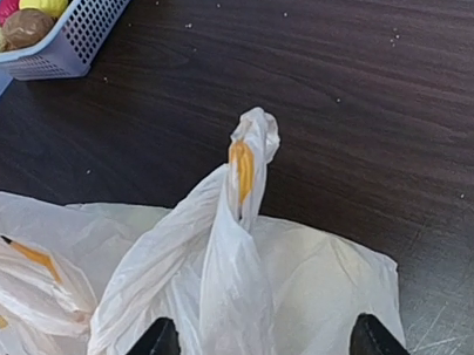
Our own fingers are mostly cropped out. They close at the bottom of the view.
| fingertips → the bag seen at (62,285) | 102 mm |
